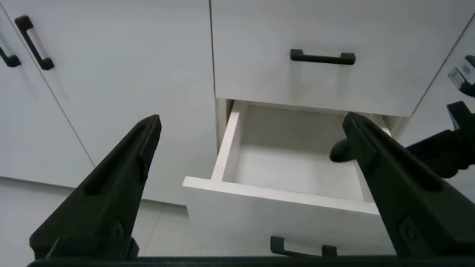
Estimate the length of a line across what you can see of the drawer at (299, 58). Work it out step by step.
True span ≈ 36.8 cm
Edge pixels: (214, 58), (444, 58)
Span in the image = 444 - 214 = 230 px
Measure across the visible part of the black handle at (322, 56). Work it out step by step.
True span ≈ 10.1 cm
Edge pixels: (290, 54), (355, 59)
Span in the image = √((355 - 290)² + (59 - 54)²) = 65 px
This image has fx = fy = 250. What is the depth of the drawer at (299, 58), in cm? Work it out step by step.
Depth = focal length · true span / span in the image = 250 · 36.8 / 230 = 40.0 cm
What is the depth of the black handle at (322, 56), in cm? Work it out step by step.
Depth = focal length · true span / span in the image = 250 · 10.1 / 65 = 38.8 cm
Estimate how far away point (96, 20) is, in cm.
42.1
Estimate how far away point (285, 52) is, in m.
0.408
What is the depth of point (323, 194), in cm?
52.7
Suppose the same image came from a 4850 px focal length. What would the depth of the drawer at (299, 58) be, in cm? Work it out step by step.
Depth = focal length · true span / span in the image = 4850 · 36.8 / 230 = 776.0 cm
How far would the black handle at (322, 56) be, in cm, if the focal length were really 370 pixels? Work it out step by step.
Depth = focal length · true span / span in the image = 370 · 10.1 / 65 = 57.5 cm
